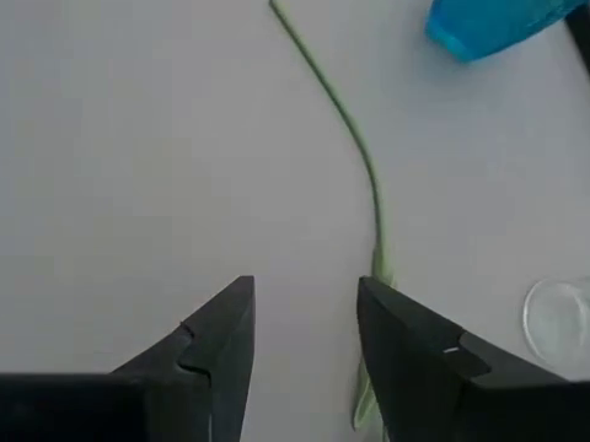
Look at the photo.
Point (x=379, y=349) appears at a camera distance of 9.0 centimeters.
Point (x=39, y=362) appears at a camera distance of 21.1 centimeters.
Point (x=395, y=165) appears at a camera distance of 27.8 centimeters.
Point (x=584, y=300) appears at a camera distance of 29.2 centimeters.
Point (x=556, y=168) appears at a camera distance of 30.6 centimeters.
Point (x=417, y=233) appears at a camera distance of 27.3 centimeters.
